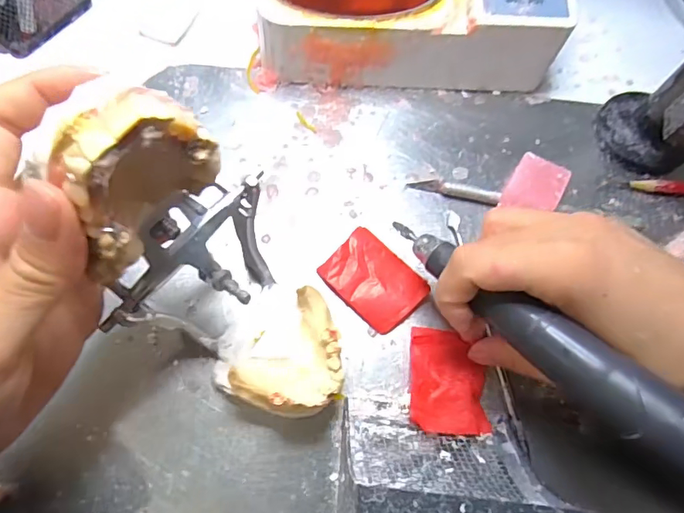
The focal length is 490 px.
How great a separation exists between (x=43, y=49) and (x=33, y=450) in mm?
269

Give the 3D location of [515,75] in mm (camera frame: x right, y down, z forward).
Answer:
(113, -119, 330)

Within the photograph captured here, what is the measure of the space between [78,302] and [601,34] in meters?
0.392

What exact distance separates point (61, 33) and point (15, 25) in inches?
1.13

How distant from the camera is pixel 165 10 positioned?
350mm

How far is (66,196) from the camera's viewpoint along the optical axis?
127mm

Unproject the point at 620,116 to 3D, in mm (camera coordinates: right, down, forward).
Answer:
(181, -92, 335)

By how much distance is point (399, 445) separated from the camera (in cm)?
24.0

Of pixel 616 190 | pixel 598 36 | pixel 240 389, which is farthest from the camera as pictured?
pixel 598 36

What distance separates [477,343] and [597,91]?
21.3 cm

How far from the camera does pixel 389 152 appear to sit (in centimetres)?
31.9

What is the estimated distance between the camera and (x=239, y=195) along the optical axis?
23.0cm

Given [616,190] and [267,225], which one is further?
[616,190]

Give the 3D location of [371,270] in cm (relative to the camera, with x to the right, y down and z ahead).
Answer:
(1.6, 0.8, 27.9)

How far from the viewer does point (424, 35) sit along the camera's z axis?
299 mm

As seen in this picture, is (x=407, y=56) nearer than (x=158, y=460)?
No

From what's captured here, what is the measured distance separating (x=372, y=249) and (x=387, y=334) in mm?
49

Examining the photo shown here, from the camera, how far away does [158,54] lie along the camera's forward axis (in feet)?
1.105

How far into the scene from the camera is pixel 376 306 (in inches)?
10.78

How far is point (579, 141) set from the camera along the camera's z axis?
33.8 centimetres

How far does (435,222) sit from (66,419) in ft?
0.759

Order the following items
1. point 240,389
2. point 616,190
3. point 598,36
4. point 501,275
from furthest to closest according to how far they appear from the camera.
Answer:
1. point 598,36
2. point 616,190
3. point 240,389
4. point 501,275

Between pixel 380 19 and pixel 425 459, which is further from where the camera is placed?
pixel 380 19
